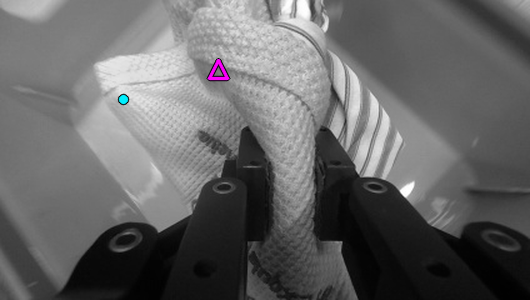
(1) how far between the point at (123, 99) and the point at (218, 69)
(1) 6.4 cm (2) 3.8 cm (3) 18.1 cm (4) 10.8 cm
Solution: (1) 6.4 cm
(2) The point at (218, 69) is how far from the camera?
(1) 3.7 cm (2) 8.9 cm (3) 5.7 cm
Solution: (2) 8.9 cm
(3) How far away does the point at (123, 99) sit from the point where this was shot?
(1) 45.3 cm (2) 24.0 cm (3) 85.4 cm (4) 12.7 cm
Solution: (4) 12.7 cm
